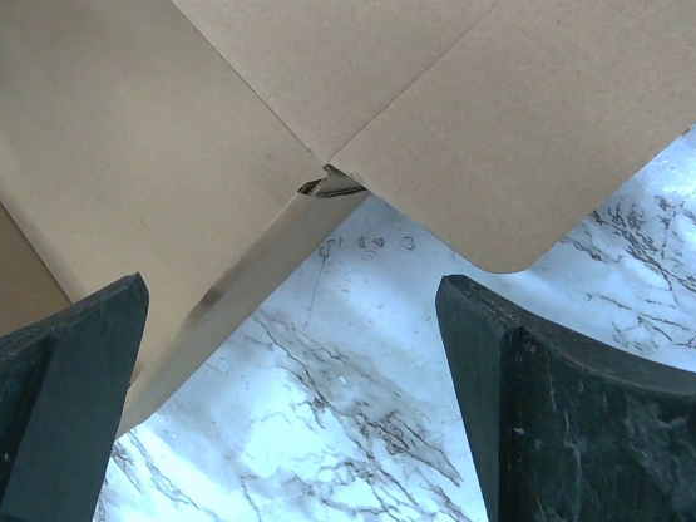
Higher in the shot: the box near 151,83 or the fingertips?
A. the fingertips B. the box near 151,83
B.
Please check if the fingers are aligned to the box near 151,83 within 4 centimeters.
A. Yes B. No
B.
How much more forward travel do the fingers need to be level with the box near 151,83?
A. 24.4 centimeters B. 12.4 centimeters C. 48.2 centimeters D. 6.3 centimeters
B.
